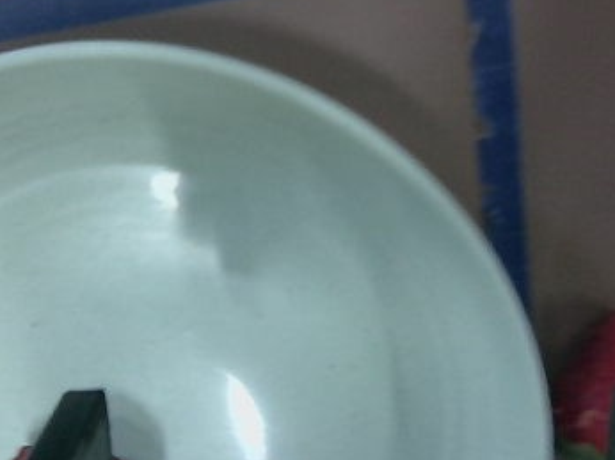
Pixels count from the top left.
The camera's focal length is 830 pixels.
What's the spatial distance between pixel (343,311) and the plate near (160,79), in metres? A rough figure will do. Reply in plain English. I'd say 0.07 meters.
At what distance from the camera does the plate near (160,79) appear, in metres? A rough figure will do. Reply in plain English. 0.17 meters, roughly.
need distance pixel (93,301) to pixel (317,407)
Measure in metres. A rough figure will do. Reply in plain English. Somewhere around 0.06 meters.
